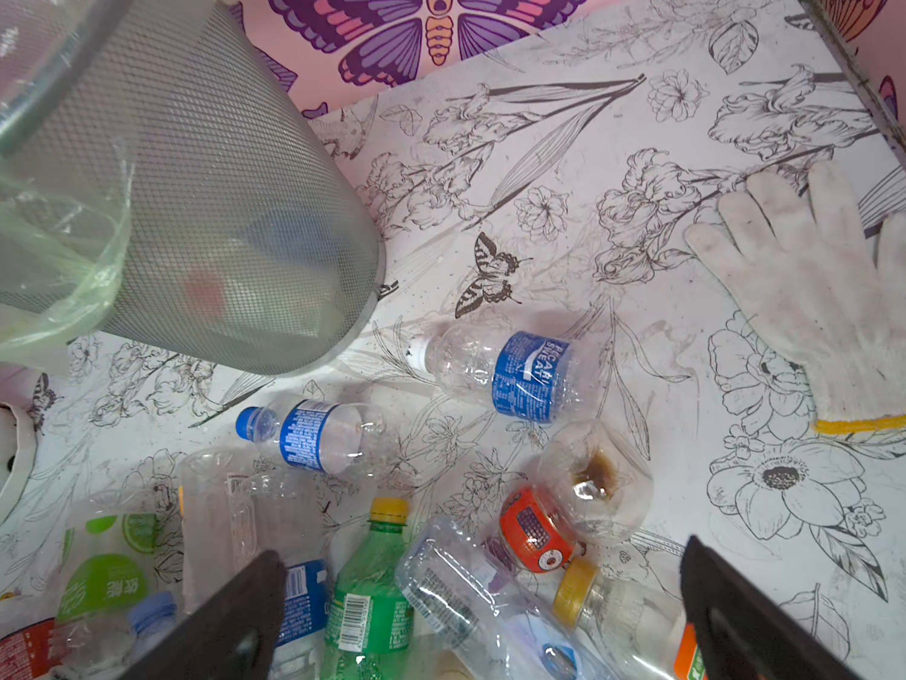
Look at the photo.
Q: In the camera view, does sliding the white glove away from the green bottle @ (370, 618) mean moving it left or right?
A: Right.
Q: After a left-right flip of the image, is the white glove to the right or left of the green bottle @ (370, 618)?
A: Left.
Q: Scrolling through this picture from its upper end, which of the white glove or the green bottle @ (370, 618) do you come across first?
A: The white glove.
